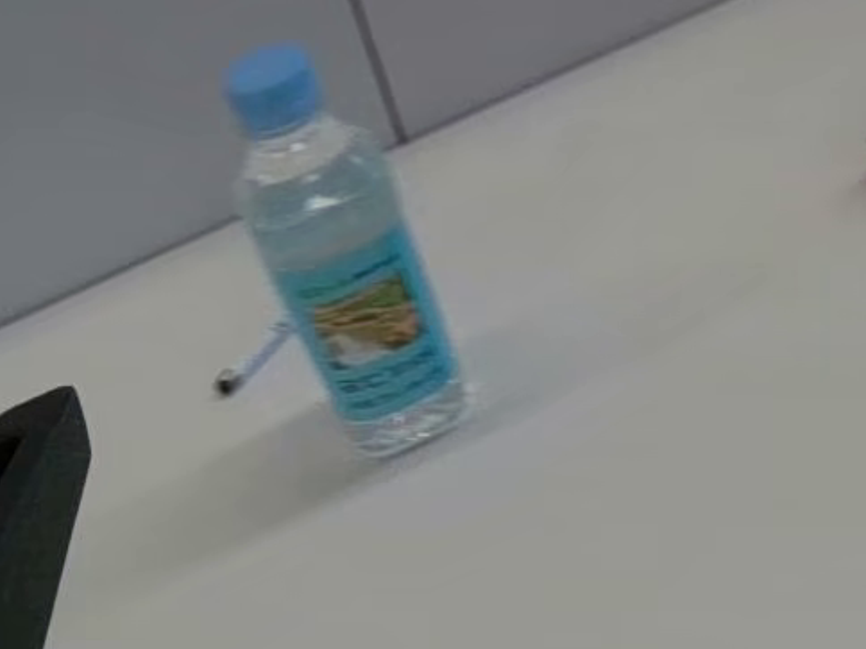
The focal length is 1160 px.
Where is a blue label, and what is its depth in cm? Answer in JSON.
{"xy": [362, 304], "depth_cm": 44.5}
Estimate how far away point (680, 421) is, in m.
0.470
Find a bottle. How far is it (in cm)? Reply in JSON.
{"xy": [322, 215], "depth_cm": 41.4}
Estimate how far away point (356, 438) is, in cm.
50.2
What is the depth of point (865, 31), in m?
0.618
